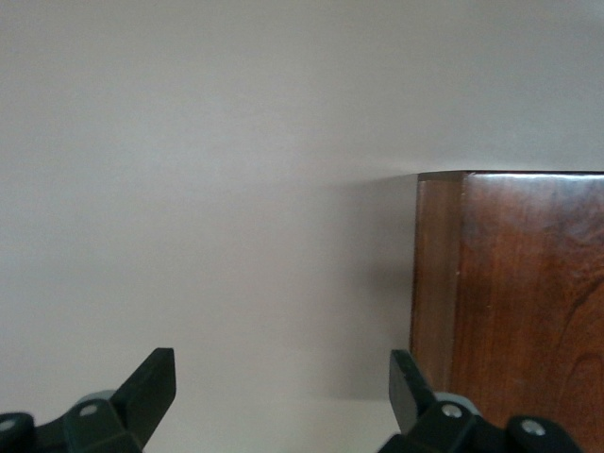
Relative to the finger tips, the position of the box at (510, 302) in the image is higher.
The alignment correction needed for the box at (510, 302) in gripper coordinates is 24.0 cm to the right and 4.0 cm down.
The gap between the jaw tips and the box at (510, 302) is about 34.3 cm.
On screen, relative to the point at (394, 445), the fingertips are higher.
